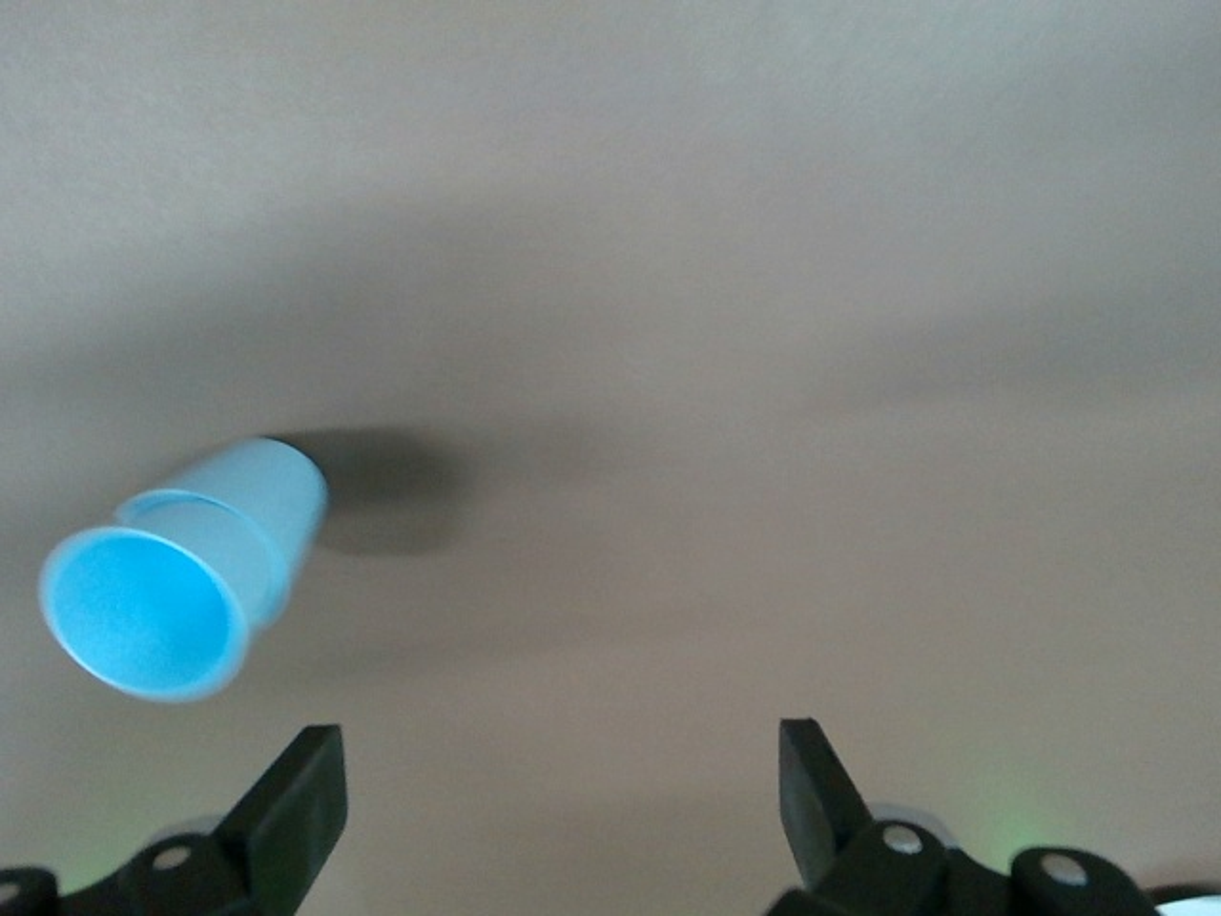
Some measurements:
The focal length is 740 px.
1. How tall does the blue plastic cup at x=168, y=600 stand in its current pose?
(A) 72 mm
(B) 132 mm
B
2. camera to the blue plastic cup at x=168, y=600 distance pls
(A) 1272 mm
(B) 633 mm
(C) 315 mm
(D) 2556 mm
C
